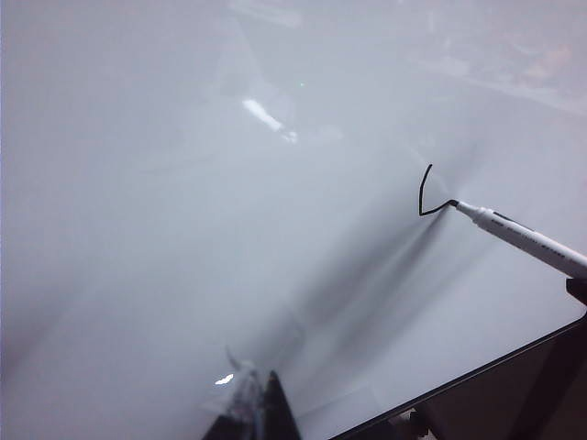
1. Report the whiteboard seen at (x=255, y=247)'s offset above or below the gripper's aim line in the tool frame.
Down by 2.4 inches.
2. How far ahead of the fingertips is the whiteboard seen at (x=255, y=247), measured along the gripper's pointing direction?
Approx. 6.1 inches.
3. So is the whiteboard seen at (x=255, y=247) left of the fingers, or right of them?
Left.
